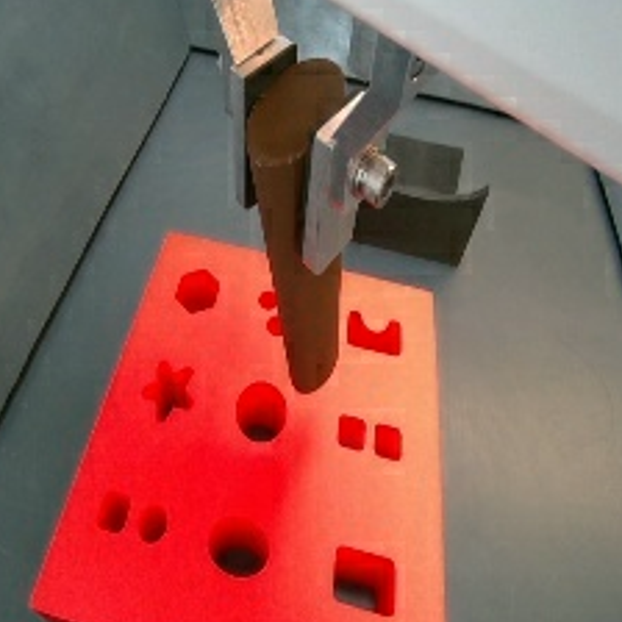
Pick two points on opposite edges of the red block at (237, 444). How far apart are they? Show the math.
Physical size ≈ 23.0 cm
Opposite edges: (90, 444), (437, 444)
Apparent size = 437 - 90 = 347 px
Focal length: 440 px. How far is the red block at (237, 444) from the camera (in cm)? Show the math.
Depth = focal length * physical size / apparent size = 440 * 23.0 / 347 = 29.2 cm
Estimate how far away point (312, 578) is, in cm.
24.9
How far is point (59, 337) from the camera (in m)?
0.382
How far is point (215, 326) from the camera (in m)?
0.333
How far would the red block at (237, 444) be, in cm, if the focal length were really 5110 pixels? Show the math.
Depth = focal length * physical size / apparent size = 5110 * 23.0 / 347 = 338.7 cm
